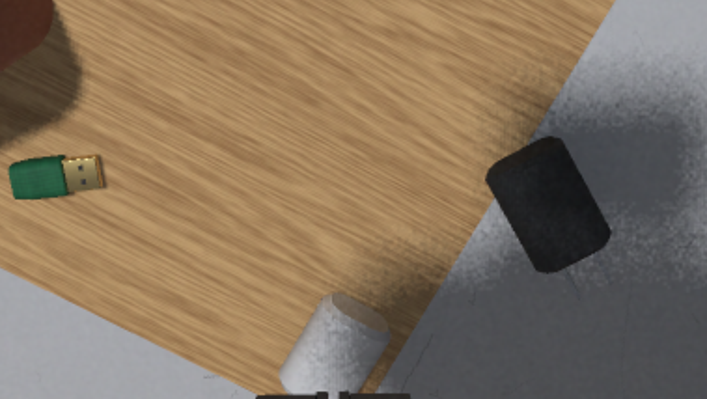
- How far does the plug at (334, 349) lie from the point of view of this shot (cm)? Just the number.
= 41
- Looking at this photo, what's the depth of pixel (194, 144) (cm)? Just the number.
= 41
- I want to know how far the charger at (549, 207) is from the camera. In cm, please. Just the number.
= 40
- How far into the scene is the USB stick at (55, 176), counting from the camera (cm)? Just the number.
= 41
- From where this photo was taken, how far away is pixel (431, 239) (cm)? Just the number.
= 42
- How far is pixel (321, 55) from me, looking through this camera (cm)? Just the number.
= 40
